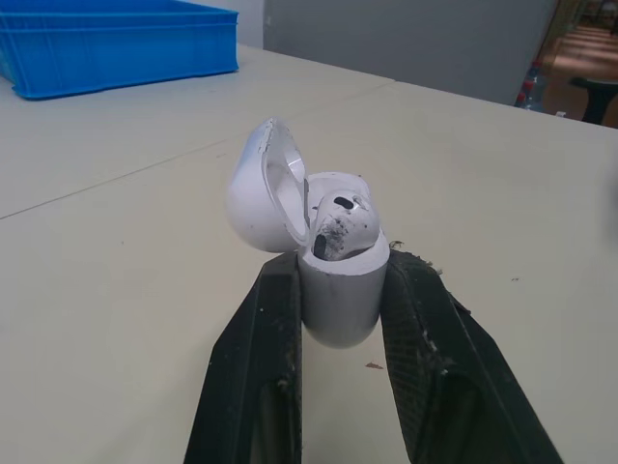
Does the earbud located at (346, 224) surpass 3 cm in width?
No.
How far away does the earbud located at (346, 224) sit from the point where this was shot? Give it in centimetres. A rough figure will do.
Roughly 8 cm.
